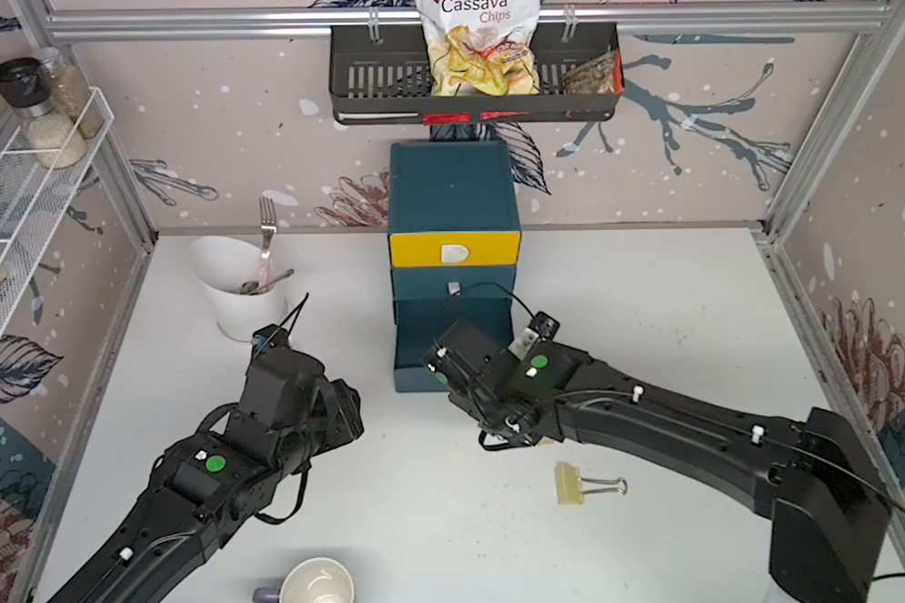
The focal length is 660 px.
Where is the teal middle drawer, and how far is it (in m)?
(488, 281), 1.007 m
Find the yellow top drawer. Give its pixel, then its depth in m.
(458, 248), 0.937 m
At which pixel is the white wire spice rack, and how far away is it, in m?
(19, 197), 0.842 m
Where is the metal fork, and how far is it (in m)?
(267, 210), 1.043 m
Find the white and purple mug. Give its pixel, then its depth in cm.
(315, 597), 81.7 cm
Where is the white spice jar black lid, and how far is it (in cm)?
(24, 84), 78.7 cm
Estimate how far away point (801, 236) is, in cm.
124.1
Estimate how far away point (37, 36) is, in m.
0.937
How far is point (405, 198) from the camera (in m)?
0.974
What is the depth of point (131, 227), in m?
1.227
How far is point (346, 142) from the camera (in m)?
1.145
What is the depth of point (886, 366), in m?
0.989
